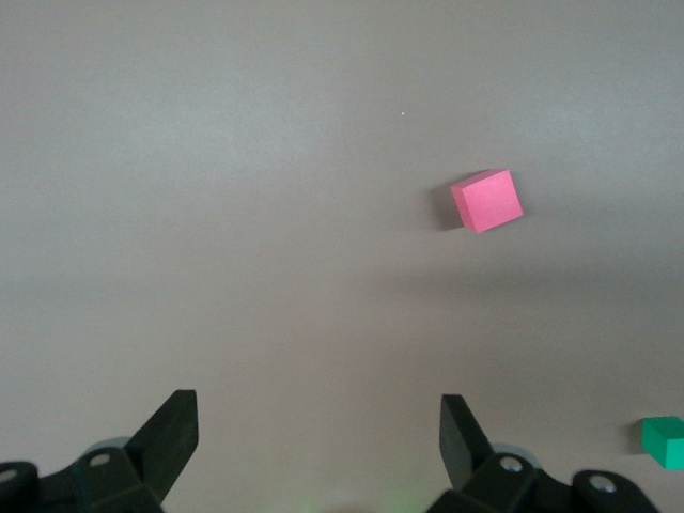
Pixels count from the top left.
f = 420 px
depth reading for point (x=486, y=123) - 53 centimeters.
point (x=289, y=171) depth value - 55 centimeters.
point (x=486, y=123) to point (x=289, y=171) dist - 26 centimeters.
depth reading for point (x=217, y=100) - 53 centimeters.
